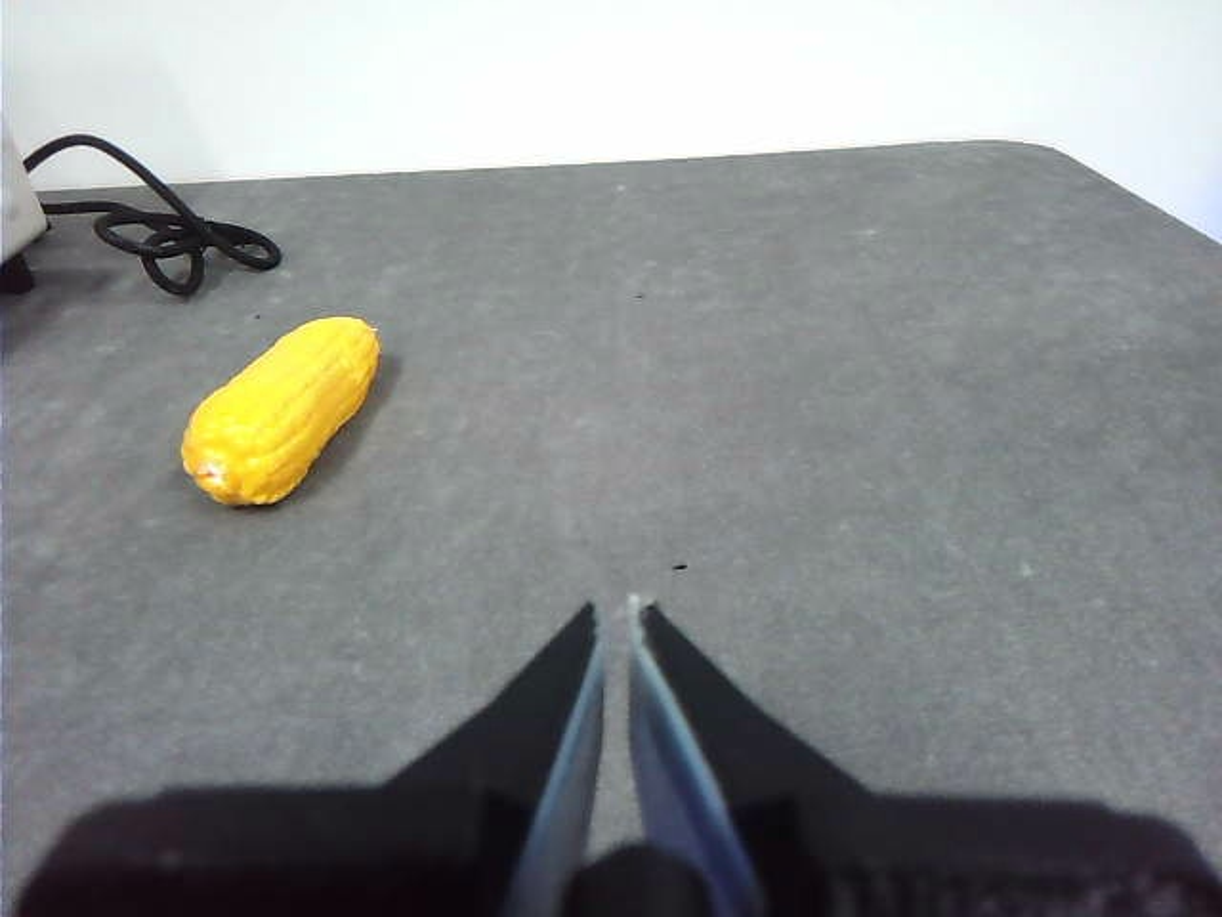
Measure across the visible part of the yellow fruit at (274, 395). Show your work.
Actual size ≈ 4.6 cm
Edges: (247, 368), (324, 445)
Size in pixels = √((324 - 247)² + (445 - 368)²) = 109 px
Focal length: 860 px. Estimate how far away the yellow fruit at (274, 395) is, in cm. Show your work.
Depth = focal length · actual size / size in pixels = 860 · 4.6 / 109 = 36.3 cm
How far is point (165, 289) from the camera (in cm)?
51.1
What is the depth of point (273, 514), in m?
0.35
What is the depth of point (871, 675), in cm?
27.3
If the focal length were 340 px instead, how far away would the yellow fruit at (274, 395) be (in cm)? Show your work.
Depth = focal length · actual size / size in pixels = 340 · 4.6 / 109 = 14.3 cm
